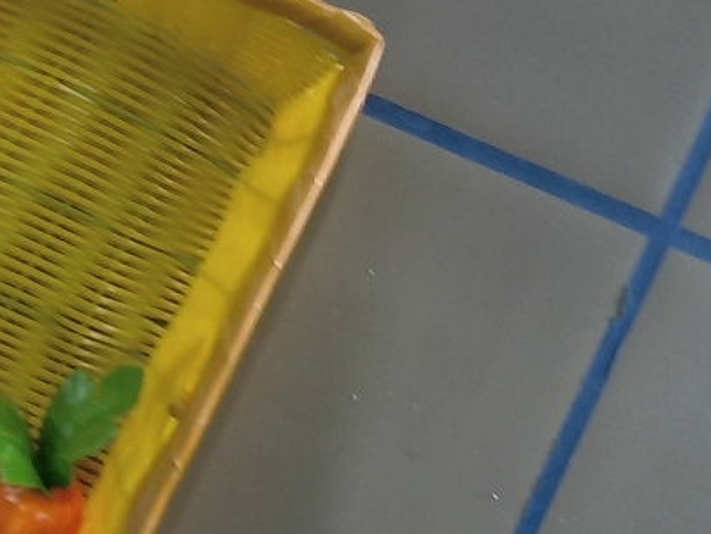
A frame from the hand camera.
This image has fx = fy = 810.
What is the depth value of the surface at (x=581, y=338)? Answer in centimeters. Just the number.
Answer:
35.8
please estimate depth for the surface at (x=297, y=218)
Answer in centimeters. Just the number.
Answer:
30.0
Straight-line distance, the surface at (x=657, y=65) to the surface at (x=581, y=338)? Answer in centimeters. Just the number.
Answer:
12.6
